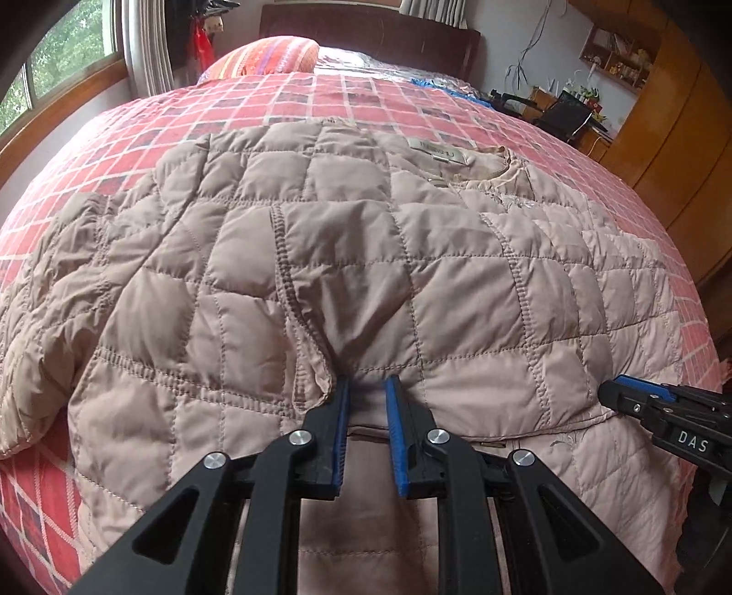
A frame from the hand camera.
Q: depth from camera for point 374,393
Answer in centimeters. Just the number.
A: 11.5
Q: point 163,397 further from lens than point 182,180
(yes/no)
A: no
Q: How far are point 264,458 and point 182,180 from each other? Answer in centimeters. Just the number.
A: 18.5
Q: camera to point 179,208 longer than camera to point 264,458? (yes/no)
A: yes
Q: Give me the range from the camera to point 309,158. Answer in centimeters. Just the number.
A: 17.2
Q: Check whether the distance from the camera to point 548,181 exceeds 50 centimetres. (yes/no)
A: no
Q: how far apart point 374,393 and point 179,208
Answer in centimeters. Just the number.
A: 15.7
